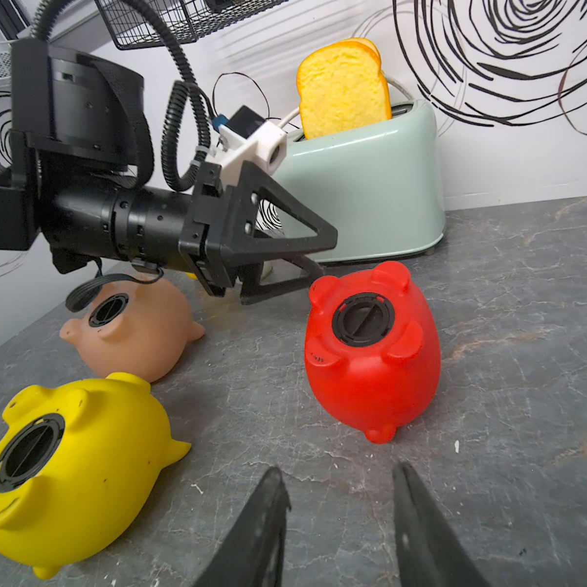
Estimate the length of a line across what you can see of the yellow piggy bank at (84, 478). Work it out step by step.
Real size: about 11.2 cm
Edges: (3, 413), (133, 518)
Size in pixels = sqrt((133 - 3)^2 + (518 - 413)^2) = 167 px
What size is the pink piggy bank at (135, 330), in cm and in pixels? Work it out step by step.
Real size: about 10.8 cm
Edges: (99, 293), (171, 367)
Size in pixels = sqrt((171 - 99)^2 + (367 - 293)^2) = 103 px
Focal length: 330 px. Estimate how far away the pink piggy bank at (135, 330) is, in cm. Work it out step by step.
Depth = focal length * real size / size in pixels = 330 * 10.8 / 103 = 34.6 cm
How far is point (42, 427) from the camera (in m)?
0.224
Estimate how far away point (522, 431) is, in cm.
23.2
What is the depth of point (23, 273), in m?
0.670
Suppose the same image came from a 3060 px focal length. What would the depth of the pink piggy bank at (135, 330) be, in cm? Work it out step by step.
Depth = focal length * real size / size in pixels = 3060 * 10.8 / 103 = 320.9 cm
